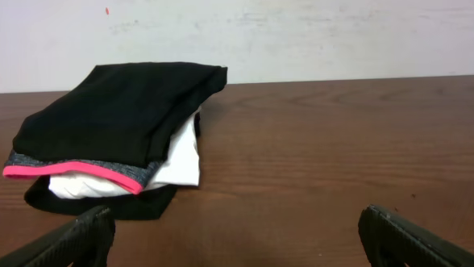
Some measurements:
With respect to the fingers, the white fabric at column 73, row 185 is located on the left.
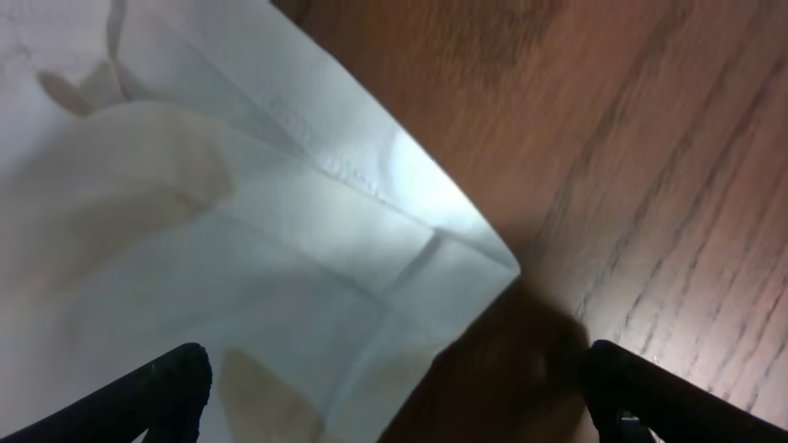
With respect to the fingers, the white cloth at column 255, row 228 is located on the left.
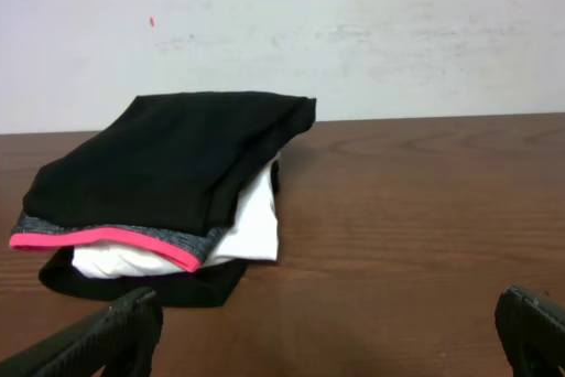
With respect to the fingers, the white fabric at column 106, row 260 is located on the left.
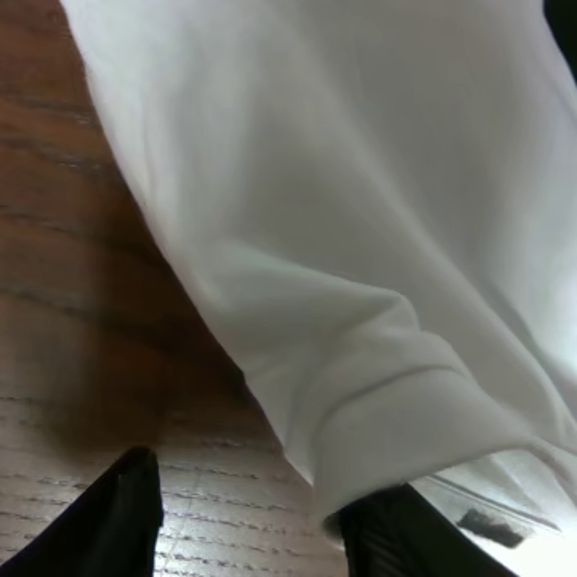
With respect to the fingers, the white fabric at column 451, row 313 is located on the right.
